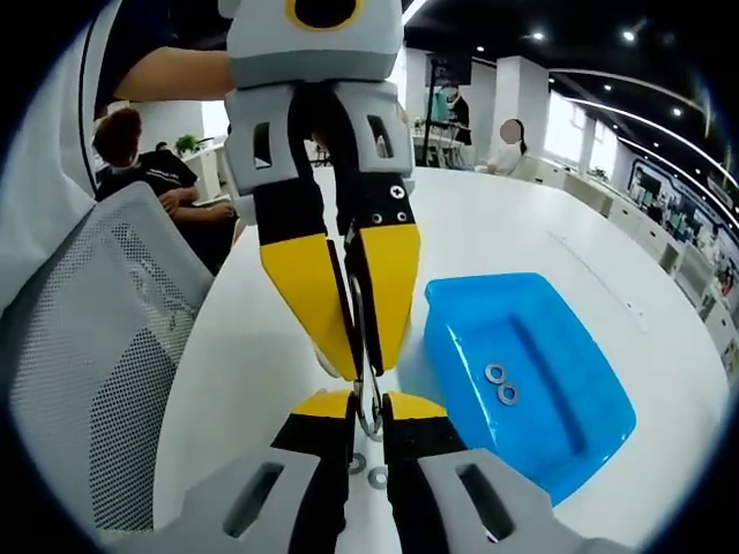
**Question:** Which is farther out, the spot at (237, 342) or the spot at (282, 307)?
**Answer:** the spot at (282, 307)

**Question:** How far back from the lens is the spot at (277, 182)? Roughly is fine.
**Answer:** 73 millimetres

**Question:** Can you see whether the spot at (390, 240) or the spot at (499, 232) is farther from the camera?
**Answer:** the spot at (499, 232)

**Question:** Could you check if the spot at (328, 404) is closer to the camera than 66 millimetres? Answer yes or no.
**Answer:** no

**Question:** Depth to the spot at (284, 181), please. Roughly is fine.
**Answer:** 73 millimetres

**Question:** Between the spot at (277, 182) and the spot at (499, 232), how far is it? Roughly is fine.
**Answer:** 396 millimetres

